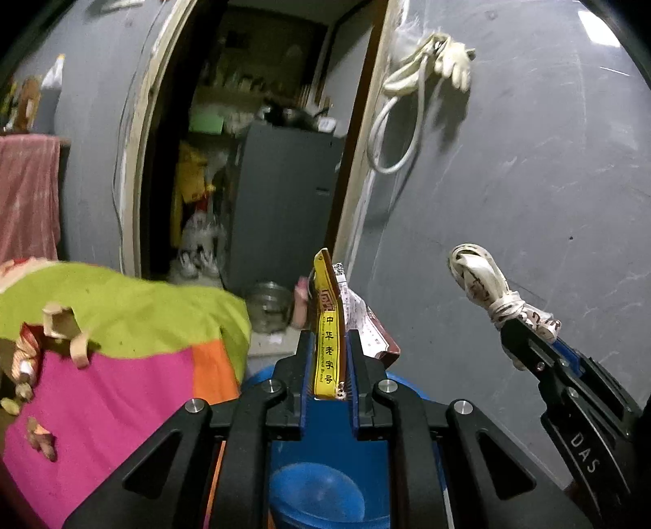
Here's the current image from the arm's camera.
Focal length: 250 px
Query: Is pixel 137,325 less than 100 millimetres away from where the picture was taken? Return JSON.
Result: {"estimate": false}
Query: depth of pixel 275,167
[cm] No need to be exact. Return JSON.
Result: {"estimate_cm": 96}
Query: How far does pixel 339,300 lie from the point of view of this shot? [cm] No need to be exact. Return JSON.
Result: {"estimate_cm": 13}
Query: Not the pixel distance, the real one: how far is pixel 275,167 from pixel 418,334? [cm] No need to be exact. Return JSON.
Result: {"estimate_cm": 84}
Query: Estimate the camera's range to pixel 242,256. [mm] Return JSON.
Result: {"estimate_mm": 1057}
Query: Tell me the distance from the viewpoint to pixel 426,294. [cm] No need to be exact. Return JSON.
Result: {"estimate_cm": 67}
